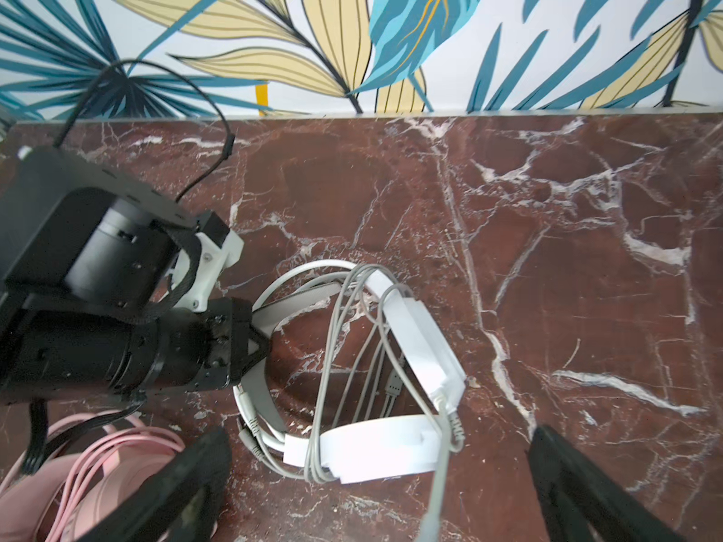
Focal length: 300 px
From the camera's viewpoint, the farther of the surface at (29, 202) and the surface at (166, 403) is the surface at (166, 403).
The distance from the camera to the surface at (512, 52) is 37.6 centimeters.
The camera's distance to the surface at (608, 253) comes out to 32.9 centimeters.
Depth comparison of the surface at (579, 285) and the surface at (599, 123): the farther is the surface at (599, 123).
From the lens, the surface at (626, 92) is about 39.9 centimeters away.
